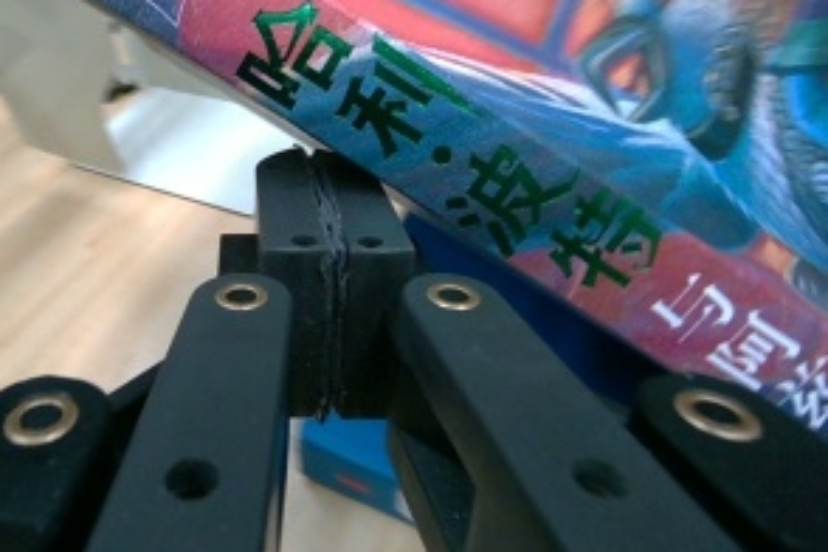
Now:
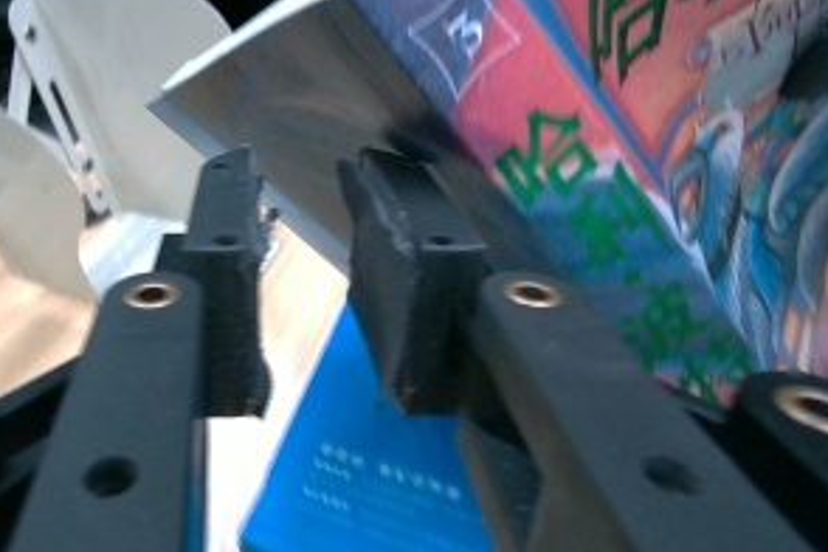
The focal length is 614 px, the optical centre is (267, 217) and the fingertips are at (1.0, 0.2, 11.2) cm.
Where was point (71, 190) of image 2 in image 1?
[98, 55]
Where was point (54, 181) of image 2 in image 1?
[79, 42]
